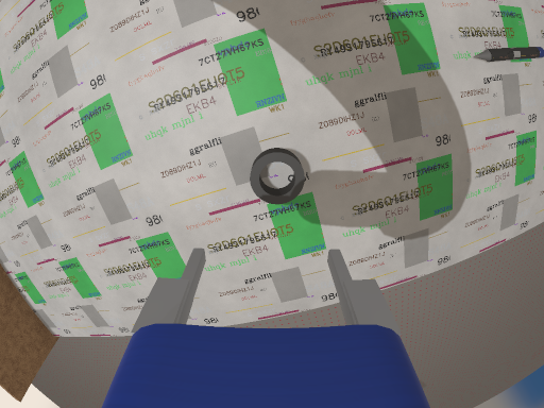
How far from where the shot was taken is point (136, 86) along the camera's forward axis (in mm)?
222

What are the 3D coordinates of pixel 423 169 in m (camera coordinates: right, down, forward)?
(0.159, -0.036, 0.256)

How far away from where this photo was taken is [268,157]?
23.3 cm

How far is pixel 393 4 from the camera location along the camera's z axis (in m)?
0.190

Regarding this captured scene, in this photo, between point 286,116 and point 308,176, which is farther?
point 308,176

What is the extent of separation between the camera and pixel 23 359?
296 mm

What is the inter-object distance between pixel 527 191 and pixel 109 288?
1.984 ft

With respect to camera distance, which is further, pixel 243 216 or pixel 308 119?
pixel 243 216

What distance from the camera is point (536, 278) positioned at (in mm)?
1405

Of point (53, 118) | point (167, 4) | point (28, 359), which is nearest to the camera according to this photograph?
point (167, 4)

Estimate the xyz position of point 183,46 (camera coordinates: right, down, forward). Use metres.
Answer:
(-0.080, -0.142, 0.209)

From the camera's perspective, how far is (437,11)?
188 millimetres

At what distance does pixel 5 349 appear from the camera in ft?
0.878

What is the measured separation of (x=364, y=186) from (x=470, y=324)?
2.108 m

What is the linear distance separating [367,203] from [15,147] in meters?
0.440

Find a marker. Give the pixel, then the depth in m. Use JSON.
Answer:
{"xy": [511, 53], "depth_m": 0.184}

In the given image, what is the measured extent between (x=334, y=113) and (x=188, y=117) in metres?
0.134

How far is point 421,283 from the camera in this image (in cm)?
133.2
